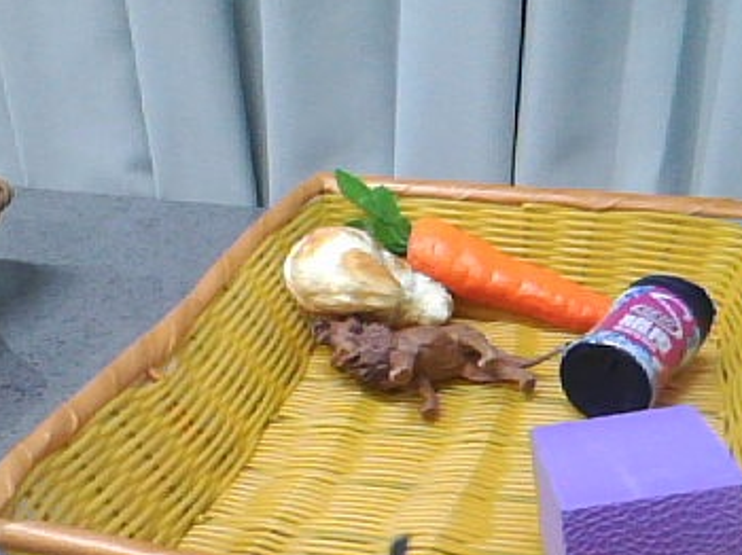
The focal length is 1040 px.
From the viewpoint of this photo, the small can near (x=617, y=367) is 486 millimetres away.
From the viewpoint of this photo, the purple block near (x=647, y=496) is 329 millimetres away.
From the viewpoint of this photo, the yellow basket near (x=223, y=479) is 458 millimetres away.
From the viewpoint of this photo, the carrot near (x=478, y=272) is 587 millimetres away.
